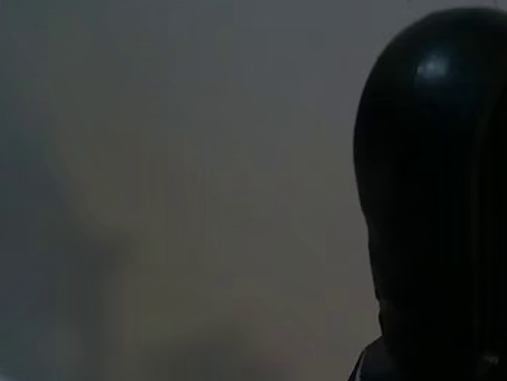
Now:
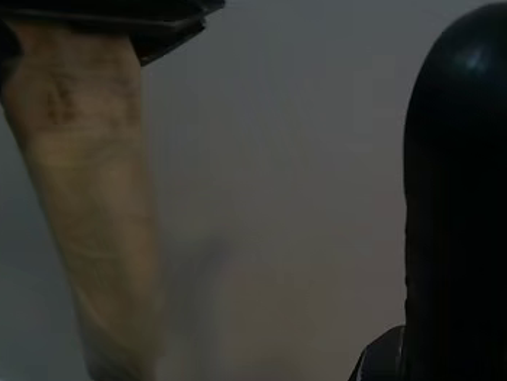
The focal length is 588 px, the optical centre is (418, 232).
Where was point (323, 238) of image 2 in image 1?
[236, 188]
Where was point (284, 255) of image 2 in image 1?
[197, 204]
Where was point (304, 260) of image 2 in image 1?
[217, 209]
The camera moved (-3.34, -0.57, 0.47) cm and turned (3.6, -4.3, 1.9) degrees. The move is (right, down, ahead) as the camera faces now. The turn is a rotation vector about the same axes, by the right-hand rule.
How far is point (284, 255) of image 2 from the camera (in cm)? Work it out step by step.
Same point in image 1: (197, 204)
Lens distortion: small
Corrected for the turn = (197, 204) rotated by (-3.6, 4.3, -1.9) degrees = (246, 248)
Parallax in x = 246 − 284 = -38 px
Pixels from centre = 246 − 418 = -172 px
Depth = (focal length × move right − pixels from centre × move ahead) ÷ parallax = (588 × (-3.34) − (-172) × 0.47) ÷ (-38) = (-1963.92 − (-80.84)) ÷ (-38) = -1883.08 ÷ (-38) = 49.6 cm
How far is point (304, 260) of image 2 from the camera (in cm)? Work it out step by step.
Same point in image 1: (217, 209)
Lens distortion: small
Corrected for the turn = (217, 209) rotated by (-3.6, 4.3, -1.9) degrees = (265, 252)
Parallax in x = 265 − 304 = -39 px
Pixels from centre = 265 − 418 = -153 px
Depth = (focal length × move right − pixels from centre × move ahead) ÷ parallax = (588 × (-3.34) − (-153) × 0.47) ÷ (-39) = (-1963.92 − (-71.91)) ÷ (-39) = -1892.01 ÷ (-39) = 48.5 cm
